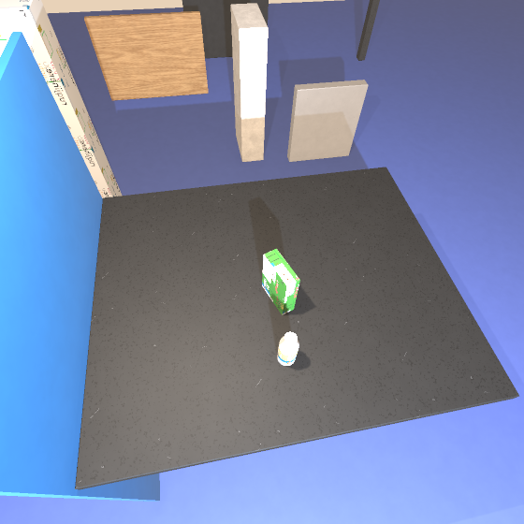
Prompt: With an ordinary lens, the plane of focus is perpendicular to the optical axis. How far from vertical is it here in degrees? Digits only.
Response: 55

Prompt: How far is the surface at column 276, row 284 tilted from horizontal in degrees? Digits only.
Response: 90

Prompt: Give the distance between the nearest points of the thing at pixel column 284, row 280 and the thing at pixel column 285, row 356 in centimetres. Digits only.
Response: 9

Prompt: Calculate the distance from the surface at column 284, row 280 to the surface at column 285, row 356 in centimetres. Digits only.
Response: 18

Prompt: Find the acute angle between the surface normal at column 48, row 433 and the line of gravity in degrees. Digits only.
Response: 90

